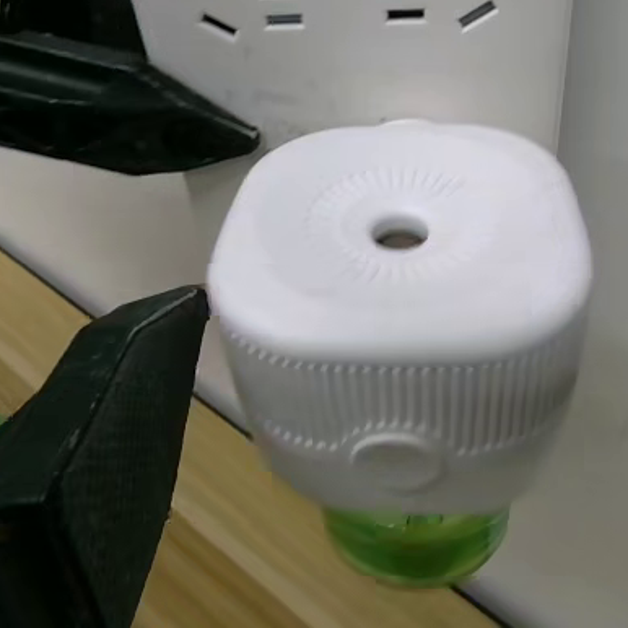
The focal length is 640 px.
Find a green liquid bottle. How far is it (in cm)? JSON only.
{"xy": [417, 542], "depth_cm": 11.9}
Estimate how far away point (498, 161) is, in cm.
10.6
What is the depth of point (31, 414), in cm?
6.5
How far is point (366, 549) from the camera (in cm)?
12.3
